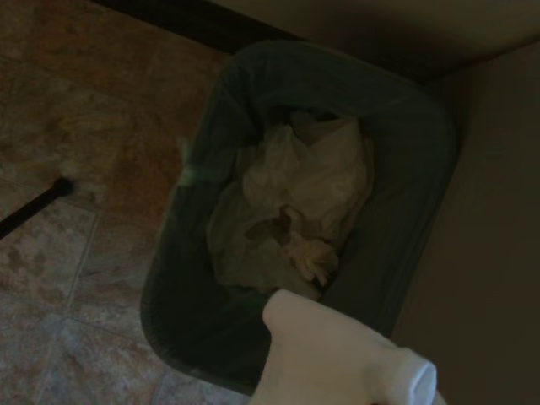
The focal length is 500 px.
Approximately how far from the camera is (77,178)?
899 millimetres

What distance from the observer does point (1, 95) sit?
885 mm

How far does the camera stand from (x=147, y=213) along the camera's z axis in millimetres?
908

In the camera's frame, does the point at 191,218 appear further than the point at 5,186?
No

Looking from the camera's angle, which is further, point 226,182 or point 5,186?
point 5,186

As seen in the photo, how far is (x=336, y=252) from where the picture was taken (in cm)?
71.9

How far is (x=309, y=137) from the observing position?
2.374 ft

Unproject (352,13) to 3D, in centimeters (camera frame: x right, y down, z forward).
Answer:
(8.7, -22.2, 58.8)

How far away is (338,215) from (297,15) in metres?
0.272

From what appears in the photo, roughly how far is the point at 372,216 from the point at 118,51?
535 mm

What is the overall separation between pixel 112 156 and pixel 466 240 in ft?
2.118

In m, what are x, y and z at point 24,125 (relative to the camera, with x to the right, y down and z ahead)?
(-0.441, -0.141, 0.891)

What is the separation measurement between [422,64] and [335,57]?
196mm

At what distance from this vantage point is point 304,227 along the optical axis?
27.73 inches

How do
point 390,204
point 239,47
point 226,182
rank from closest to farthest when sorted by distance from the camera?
1. point 390,204
2. point 226,182
3. point 239,47

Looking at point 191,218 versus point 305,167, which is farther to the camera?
point 305,167

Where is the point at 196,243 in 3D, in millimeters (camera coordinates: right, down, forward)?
(-106, 49, 661)

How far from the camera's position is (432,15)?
508 millimetres

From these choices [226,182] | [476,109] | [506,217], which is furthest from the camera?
[226,182]

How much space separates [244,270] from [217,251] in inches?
1.91

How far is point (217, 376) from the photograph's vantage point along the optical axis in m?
0.545

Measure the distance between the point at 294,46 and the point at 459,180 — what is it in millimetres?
213

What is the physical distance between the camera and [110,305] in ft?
3.019
